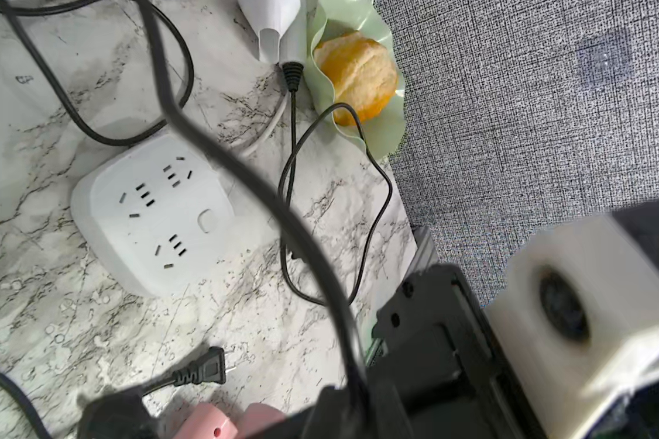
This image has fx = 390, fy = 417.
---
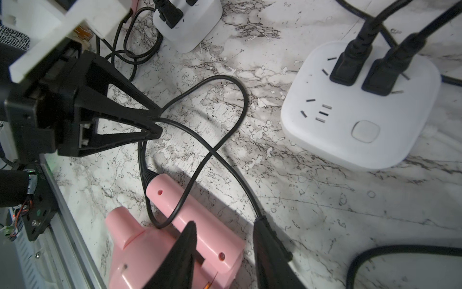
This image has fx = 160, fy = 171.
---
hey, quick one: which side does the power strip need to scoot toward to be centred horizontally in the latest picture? left
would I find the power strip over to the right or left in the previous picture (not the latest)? left
